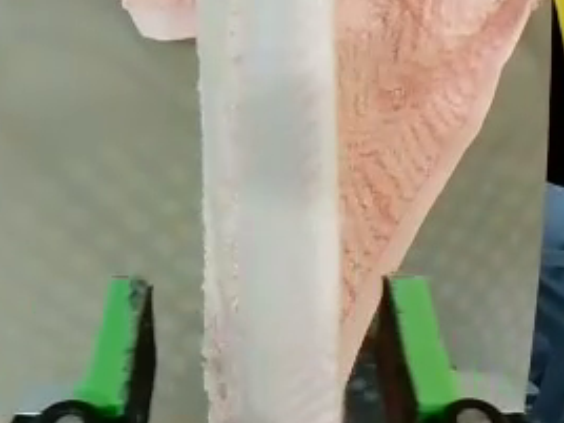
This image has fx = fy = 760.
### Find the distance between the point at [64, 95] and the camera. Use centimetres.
45.6 cm

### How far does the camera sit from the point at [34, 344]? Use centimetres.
49.3 cm

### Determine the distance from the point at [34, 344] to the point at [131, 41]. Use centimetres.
21.3 cm

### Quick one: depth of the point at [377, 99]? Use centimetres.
34.0 cm

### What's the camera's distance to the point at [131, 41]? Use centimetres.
45.8 cm

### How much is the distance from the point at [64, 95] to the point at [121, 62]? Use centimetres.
4.1 cm

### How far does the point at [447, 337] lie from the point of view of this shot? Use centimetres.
57.2 cm

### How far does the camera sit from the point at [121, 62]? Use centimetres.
45.9 cm

